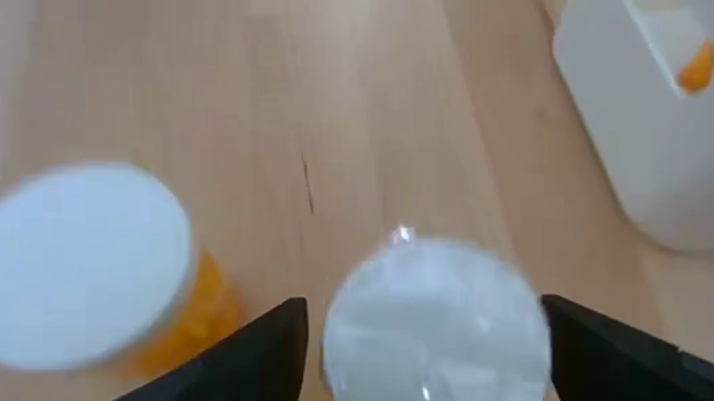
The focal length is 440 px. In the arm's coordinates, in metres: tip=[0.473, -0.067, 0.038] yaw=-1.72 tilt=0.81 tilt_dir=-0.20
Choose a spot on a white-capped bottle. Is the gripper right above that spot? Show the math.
White-capped bottle: at (439, 355)
Going straight down, the gripper lands at: (430, 320)
Gap right in the image ~ -0.001 m
Gap up in the image ~ -0.013 m
Image right, in the arm's axes = (cos(yaw), sin(yaw)) = (cos(-1.72), sin(-1.72)) = (-0.149, -0.989)
Image up, in the arm's axes = (-sin(yaw), cos(yaw)) = (0.989, -0.149)
Move = gap right * image right + gap up * image up = -0.001 * (-0.149, -0.989) + (-0.013) * (0.989, -0.149) = (-0.013, 0.003) m
New position = tip + move = (0.473, -0.067) + (-0.013, 0.003) = (0.460, -0.064) m
Length of the move = sqrt((-0.013)**2 + 0.003**2) = 0.013 m
Lined up (within 0.02 m)? 0.013 < 0.02, so yes
